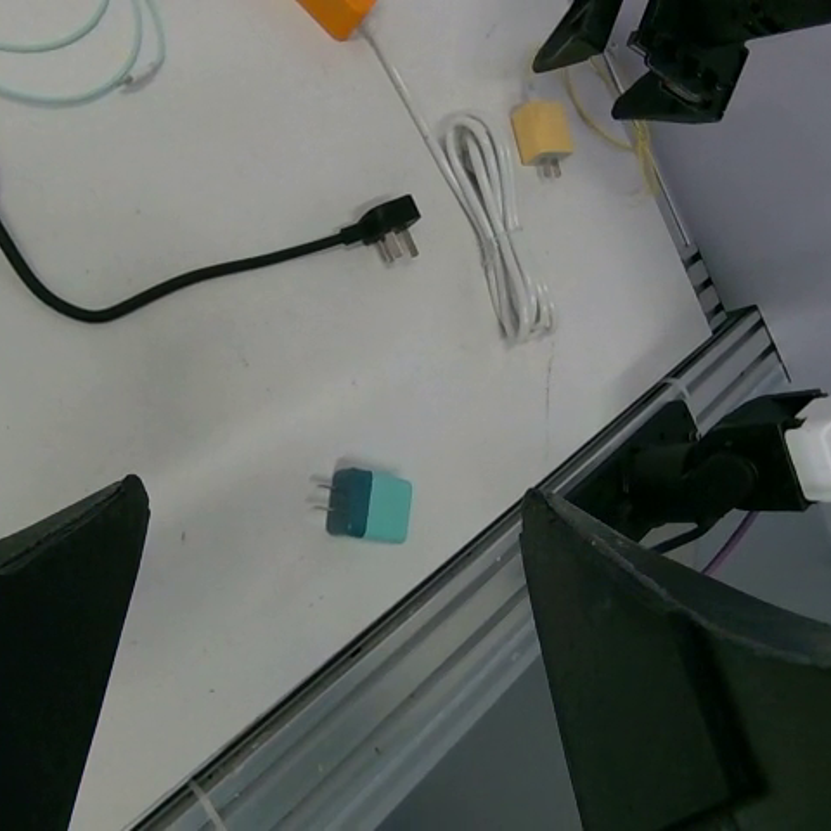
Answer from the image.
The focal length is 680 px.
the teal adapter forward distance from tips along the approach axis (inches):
5.4
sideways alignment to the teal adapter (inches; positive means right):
0.4
